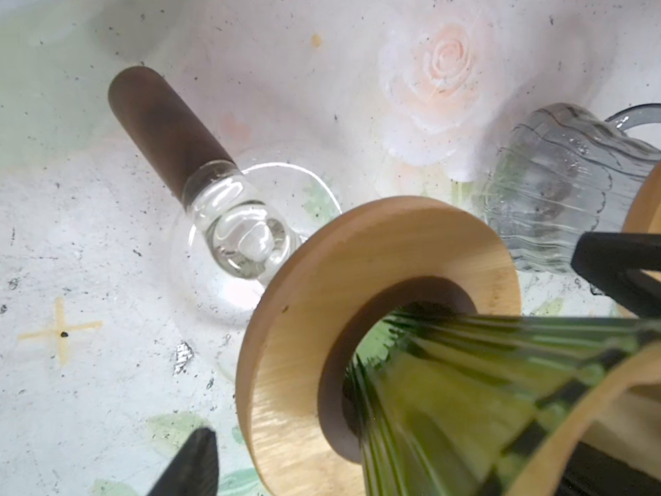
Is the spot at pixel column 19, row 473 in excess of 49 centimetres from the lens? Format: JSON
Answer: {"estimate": false}
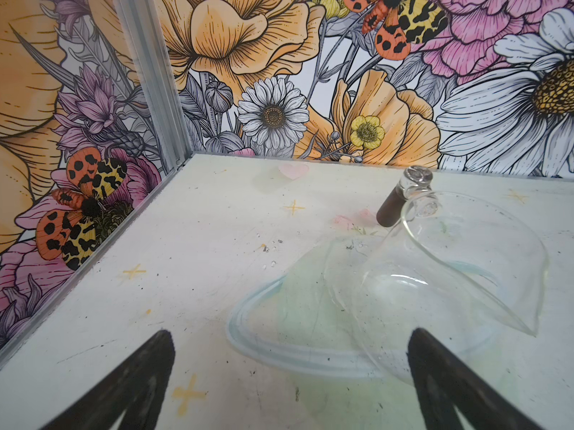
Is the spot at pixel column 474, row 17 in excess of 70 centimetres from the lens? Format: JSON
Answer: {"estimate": false}
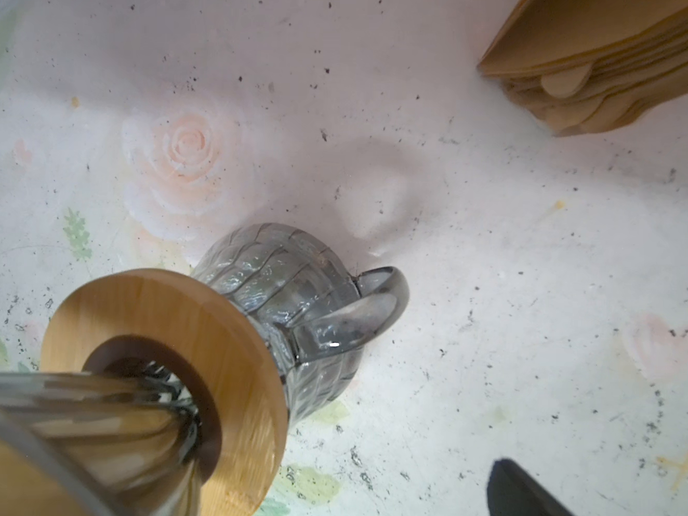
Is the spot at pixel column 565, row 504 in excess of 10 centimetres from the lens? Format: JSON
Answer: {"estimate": true}
